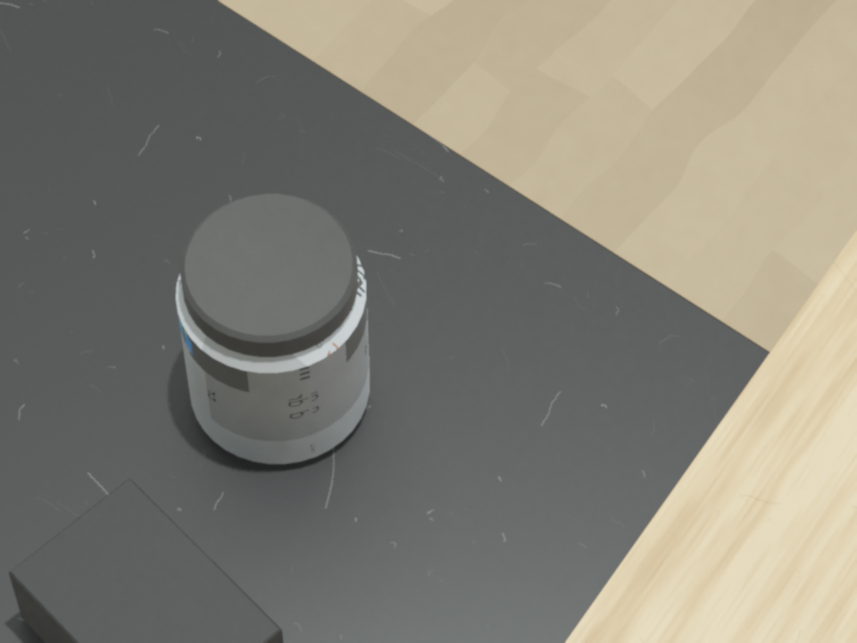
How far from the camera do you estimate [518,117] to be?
85.88 inches

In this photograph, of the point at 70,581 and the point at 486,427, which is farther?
the point at 486,427

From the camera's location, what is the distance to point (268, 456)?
1.134 m

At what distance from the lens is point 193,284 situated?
107.4cm

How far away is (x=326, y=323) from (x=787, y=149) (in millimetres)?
1153

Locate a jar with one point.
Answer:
[274, 329]

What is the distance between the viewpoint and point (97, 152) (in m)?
1.231

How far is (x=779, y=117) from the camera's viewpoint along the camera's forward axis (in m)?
2.181

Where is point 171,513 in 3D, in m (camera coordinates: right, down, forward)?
(-0.107, 0.080, 1.133)

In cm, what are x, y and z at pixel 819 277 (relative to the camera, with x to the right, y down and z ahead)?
(30.2, -3.4, 210.1)

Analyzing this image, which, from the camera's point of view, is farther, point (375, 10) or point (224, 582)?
point (375, 10)

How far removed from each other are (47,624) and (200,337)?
5.06 inches

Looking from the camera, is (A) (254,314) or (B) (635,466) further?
(B) (635,466)

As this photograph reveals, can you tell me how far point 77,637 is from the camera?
105.7 centimetres

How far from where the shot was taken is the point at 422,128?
2176 millimetres

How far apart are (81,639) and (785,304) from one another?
3.664 ft

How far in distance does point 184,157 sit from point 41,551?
8.99 inches

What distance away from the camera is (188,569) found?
42.22 inches
